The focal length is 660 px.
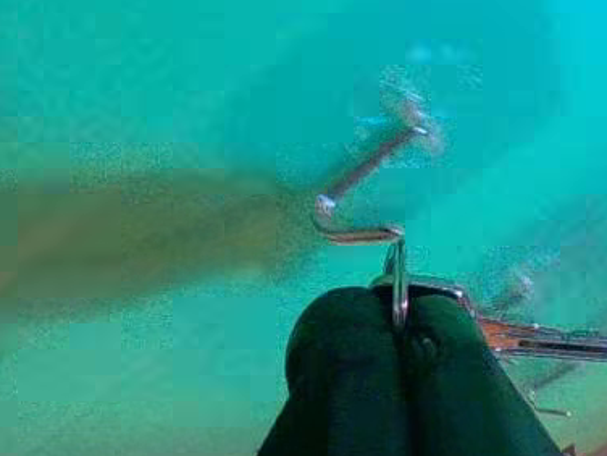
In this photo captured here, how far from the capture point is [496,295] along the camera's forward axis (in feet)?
0.582

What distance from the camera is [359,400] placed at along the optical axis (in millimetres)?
69

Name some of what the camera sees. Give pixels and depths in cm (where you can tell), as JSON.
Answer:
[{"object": "keys", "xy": [572, 346]}, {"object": "hook", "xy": [364, 235], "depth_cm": 12.6}, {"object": "key ring", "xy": [399, 283]}]

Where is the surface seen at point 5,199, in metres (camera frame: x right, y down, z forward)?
(-0.042, -0.004, 0.094)

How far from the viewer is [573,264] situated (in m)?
0.183

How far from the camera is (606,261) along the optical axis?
0.193m

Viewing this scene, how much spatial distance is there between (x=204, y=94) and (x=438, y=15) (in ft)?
0.115

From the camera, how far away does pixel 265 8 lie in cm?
8.6

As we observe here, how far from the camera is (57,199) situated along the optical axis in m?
0.097

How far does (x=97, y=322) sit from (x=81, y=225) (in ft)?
0.082

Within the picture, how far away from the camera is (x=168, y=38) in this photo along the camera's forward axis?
0.084 metres

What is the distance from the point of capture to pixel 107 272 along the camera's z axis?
0.367ft

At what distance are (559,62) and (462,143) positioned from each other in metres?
0.021

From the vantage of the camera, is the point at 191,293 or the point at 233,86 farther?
the point at 191,293

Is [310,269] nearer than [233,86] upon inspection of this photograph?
No

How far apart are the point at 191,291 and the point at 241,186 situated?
27mm

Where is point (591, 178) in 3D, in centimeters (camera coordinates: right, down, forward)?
(6.6, -1.1, 14.8)
